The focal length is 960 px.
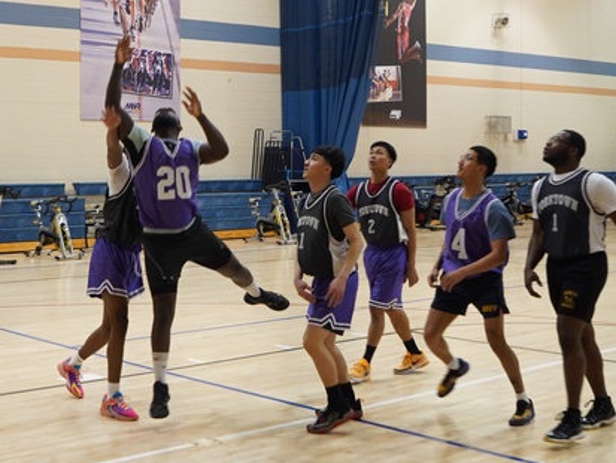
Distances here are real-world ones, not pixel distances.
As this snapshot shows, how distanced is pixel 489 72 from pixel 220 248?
2043 centimetres

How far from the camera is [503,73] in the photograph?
25353 mm

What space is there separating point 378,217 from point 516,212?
17.7m

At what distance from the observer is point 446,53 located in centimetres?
2371

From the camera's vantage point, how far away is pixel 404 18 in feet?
74.4

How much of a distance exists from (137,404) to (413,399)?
176cm

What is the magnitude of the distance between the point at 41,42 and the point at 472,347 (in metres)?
10.9

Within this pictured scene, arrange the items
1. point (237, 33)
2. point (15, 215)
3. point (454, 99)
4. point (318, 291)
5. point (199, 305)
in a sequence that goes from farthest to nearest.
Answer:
point (454, 99), point (237, 33), point (15, 215), point (199, 305), point (318, 291)

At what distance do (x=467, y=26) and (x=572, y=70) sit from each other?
464 cm

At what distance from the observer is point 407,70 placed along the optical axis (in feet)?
74.7

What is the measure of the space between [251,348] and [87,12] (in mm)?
10783

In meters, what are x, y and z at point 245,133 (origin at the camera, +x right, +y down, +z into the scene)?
(-1.32, -2.06, 20.09)

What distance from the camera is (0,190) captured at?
50.0 ft

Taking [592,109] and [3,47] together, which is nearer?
[3,47]

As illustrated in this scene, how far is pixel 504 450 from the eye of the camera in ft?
17.4

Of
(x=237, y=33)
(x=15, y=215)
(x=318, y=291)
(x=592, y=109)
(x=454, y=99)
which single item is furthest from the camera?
(x=592, y=109)

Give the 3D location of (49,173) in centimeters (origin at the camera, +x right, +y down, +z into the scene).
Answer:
(-456, -100, 1650)

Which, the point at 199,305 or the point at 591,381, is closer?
the point at 591,381

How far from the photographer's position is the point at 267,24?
20.3 m

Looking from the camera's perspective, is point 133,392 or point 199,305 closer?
point 133,392

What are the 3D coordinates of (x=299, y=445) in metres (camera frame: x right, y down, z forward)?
(-0.06, 1.12, 5.22)

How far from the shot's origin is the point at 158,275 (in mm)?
5428

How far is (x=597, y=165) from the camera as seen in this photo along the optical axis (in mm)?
28317
